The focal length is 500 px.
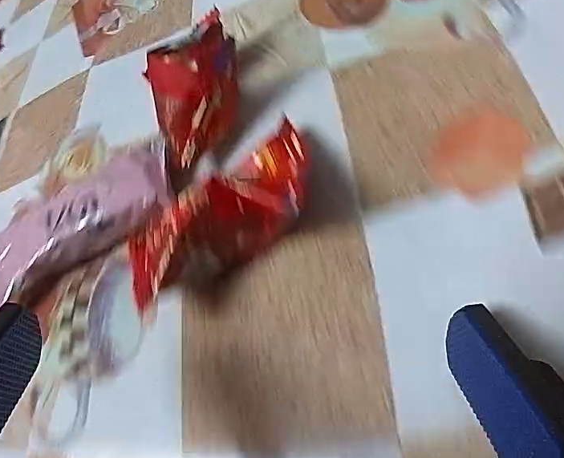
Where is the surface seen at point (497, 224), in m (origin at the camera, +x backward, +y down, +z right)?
(-0.126, 0.000, 0.059)

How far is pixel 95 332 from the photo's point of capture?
0.531 ft

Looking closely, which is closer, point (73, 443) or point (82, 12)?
point (73, 443)

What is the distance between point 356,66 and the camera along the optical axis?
0.564ft

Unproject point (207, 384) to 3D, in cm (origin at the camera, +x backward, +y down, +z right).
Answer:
(-13.9, 4.6, -2.1)

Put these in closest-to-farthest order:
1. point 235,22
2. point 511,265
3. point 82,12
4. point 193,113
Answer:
point 511,265, point 193,113, point 235,22, point 82,12

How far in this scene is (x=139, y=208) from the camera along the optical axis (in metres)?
0.163

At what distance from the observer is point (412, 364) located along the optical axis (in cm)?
12.0

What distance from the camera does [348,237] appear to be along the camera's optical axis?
14.3 cm

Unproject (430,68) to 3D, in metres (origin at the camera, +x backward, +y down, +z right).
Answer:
(-0.158, -0.053, 0.052)

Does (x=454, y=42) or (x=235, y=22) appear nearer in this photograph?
(x=454, y=42)

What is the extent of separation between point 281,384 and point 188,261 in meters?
0.043

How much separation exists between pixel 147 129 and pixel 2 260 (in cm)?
8.3

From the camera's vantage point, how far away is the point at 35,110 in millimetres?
250

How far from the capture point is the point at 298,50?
0.617 feet

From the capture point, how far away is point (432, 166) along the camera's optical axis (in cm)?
14.2

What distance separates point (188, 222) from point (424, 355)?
7.2 centimetres

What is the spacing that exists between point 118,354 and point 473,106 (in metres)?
0.140

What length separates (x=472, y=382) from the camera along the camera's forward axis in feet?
0.323

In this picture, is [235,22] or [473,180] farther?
[235,22]

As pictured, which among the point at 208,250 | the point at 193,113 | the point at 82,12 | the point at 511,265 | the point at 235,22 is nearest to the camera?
the point at 511,265

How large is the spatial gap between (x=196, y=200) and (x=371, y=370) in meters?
0.065

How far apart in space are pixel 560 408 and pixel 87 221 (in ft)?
0.503
